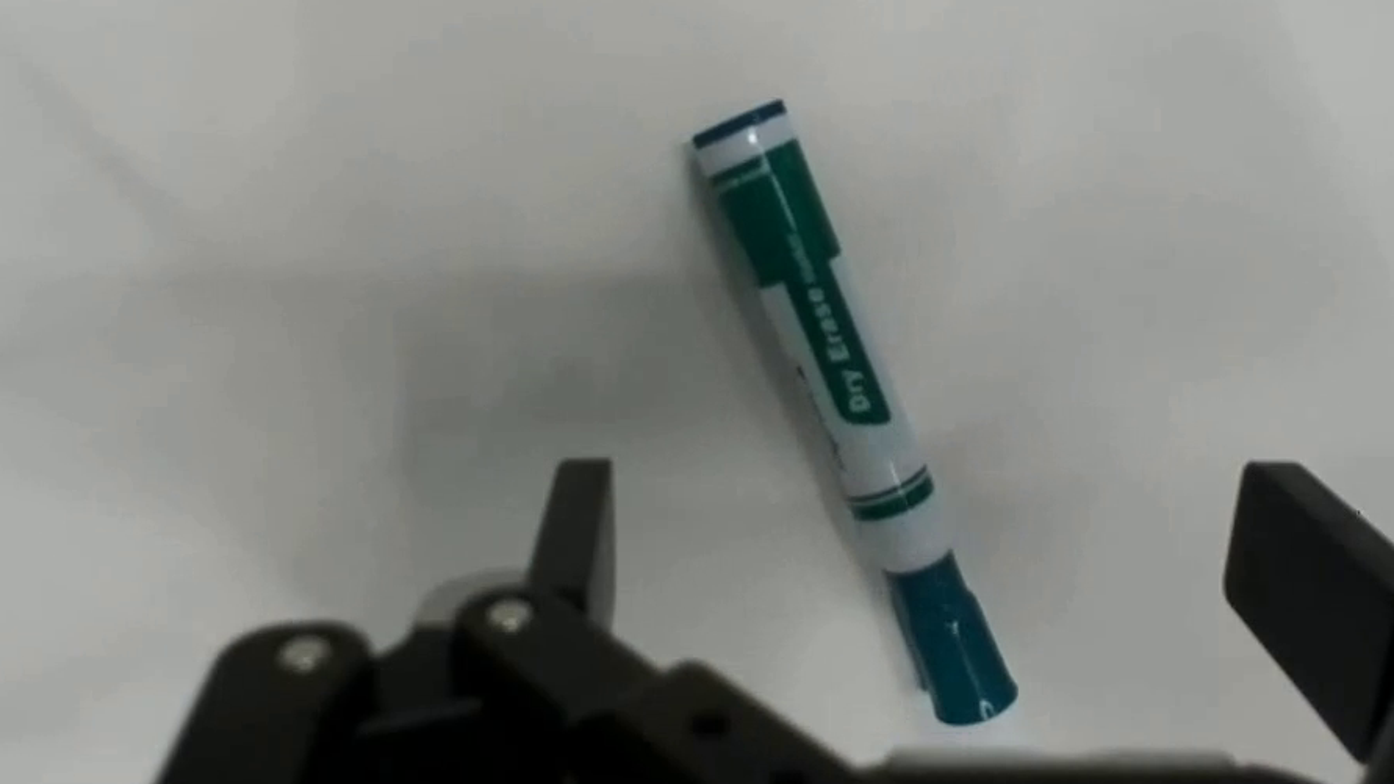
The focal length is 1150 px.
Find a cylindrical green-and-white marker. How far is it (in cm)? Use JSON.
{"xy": [826, 384], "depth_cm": 22.1}
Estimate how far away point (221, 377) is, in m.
0.238
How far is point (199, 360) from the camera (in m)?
0.237
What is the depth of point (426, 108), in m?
0.232
